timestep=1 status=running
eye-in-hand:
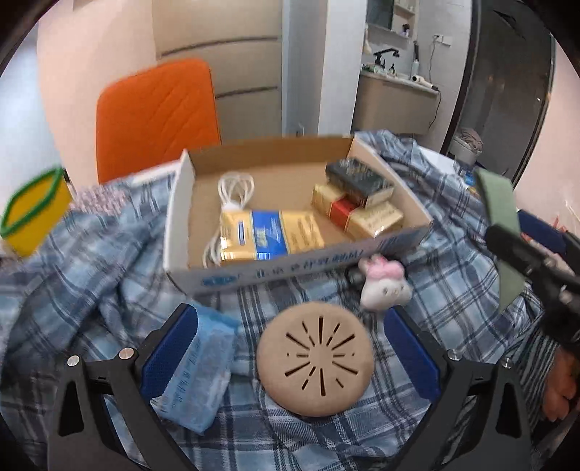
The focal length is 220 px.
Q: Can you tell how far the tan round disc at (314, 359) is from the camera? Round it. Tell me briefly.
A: Roughly 0.13 m from the viewpoint.
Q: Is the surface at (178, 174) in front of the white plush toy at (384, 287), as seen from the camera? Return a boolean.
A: false
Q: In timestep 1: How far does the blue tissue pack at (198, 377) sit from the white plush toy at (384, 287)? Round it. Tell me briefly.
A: Around 0.14 m.
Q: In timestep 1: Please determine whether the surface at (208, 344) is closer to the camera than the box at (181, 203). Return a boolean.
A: true
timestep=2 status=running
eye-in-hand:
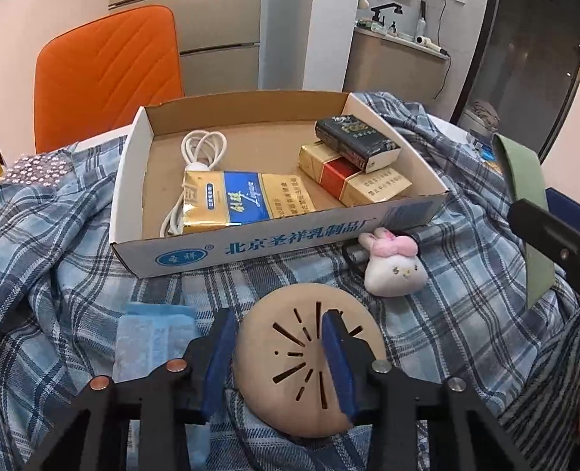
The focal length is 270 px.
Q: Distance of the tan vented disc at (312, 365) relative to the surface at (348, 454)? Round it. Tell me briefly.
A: ~0.05 m
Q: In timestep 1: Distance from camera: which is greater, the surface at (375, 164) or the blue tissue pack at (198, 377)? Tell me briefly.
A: It's the surface at (375, 164).
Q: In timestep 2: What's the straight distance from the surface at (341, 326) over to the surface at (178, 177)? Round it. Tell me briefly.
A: They're about 0.18 m apart.
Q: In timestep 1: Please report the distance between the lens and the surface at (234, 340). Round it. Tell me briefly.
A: Looks like 0.12 m.
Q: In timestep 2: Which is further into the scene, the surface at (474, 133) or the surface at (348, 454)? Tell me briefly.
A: My answer is the surface at (474, 133).
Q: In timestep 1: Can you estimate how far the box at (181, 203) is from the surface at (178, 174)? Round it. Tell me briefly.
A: Close to 0.04 m.
